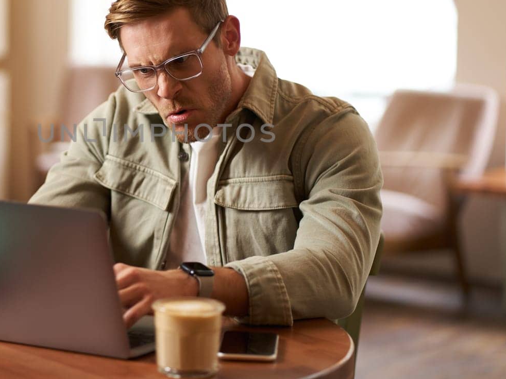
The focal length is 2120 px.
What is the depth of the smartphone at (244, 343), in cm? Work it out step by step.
Edge pixels: (220, 343), (278, 347)
Physical size across the view ≈ 7.1 cm
Size in the image = sqrt((278 - 220)^2 + (347 - 343)^2) = 58 px
Distance from the camera = focal length * physical size / size in the image = 2120 * 7.1 / 58 = 259.5 cm
